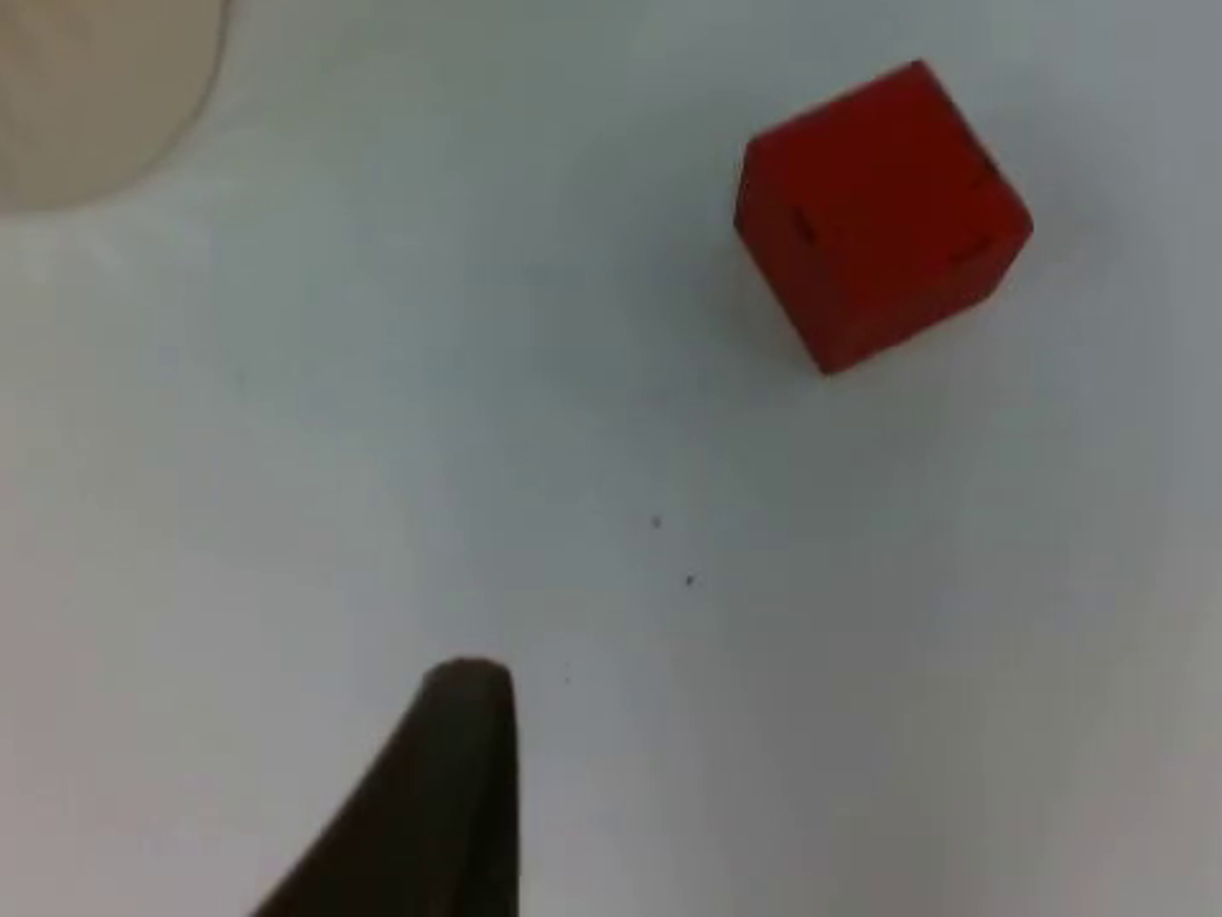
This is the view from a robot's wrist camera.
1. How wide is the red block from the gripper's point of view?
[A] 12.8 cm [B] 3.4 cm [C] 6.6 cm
C
